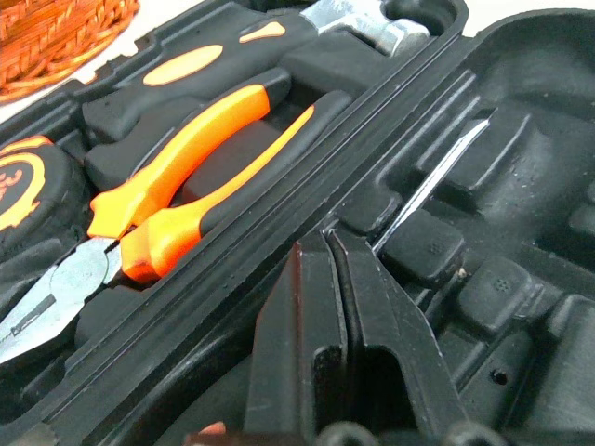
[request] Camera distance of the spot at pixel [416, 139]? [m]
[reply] 0.118 m
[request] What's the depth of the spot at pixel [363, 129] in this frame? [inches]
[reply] 4.6 in
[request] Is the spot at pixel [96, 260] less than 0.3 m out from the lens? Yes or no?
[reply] Yes
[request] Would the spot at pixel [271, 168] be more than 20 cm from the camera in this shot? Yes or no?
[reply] No
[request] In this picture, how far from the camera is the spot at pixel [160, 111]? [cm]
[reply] 14.4 cm
